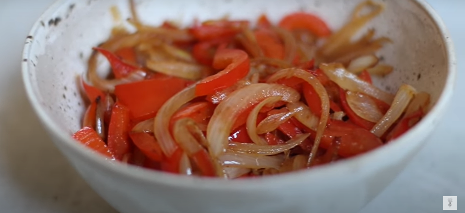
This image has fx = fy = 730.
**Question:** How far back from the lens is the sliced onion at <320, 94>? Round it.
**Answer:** 29 centimeters

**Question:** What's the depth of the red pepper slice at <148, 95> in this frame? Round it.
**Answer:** 30 centimeters

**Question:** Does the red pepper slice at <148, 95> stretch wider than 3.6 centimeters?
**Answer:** no

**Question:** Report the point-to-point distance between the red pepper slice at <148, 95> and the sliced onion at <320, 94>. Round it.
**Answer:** 7 centimeters

